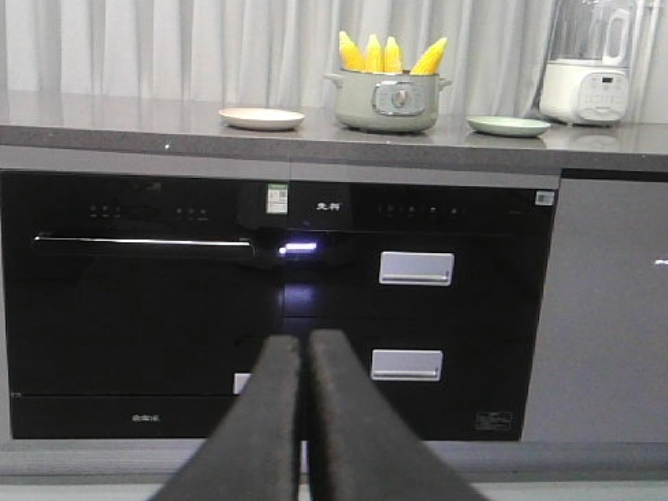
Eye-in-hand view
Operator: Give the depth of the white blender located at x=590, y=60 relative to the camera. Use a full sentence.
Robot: The white blender located at x=590, y=60 appears at a camera distance of 188 cm.
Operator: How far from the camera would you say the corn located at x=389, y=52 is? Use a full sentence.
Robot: From where the picture was taken, the corn located at x=389, y=52 is about 163 cm away.
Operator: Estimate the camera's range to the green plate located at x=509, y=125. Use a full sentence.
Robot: The green plate located at x=509, y=125 lies at roughly 170 cm from the camera.
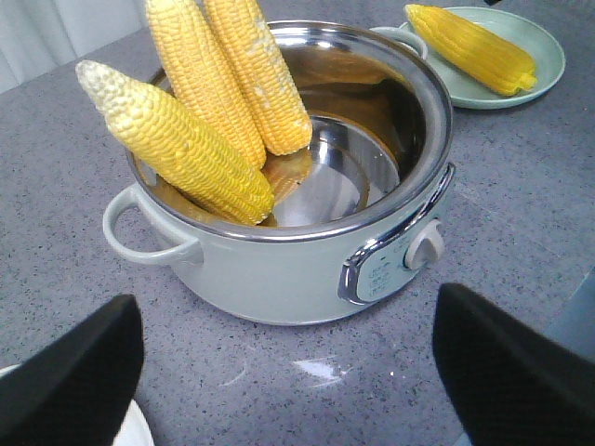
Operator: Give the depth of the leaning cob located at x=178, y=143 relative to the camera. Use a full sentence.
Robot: The leaning cob located at x=178, y=143 appears at a camera distance of 28 cm.
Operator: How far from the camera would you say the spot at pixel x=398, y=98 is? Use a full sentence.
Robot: From where the picture was taken, the spot at pixel x=398, y=98 is about 38 cm away.
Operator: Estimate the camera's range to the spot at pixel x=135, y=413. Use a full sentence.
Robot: The spot at pixel x=135, y=413 lies at roughly 32 cm from the camera.
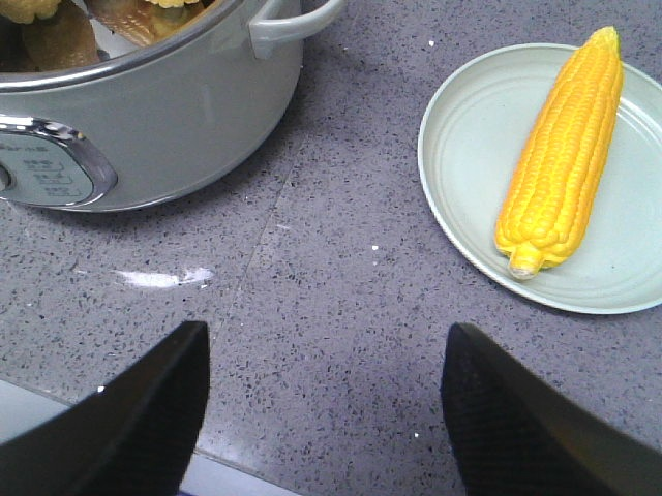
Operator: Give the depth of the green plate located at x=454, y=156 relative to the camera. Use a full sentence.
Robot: The green plate located at x=454, y=156 appears at a camera distance of 35 cm.
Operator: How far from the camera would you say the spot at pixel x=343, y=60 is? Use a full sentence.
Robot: From where the picture was taken, the spot at pixel x=343, y=60 is about 40 cm away.
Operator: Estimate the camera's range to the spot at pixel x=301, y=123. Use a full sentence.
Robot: The spot at pixel x=301, y=123 lies at roughly 37 cm from the camera.
